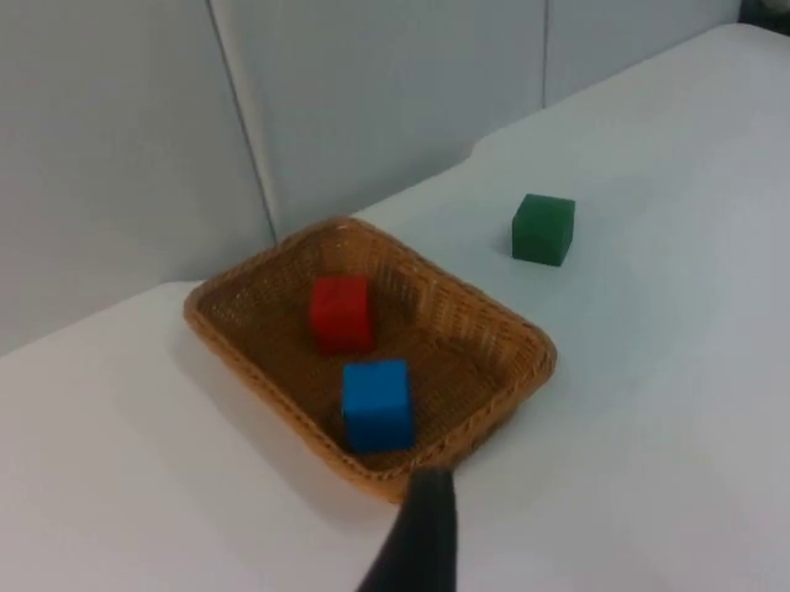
Question: distance from camera to the green cube @ [544, 218]?
Answer: 723 mm

Question: How far does the wicker basket lie from the point of view of this shot?
Answer: 639 mm

Question: Would you mind estimating how wide the green cube @ [544, 218] is?
Answer: 58 mm

Question: How wide does the hand have to open to take the red cube @ [341, 323]?
Answer: 51 mm

Question: how wide the blue cube @ [377, 400] is?
Answer: 49 mm

Question: the blue cube @ [377, 400] or the red cube @ [341, 323] nearer to camera
Answer: The blue cube

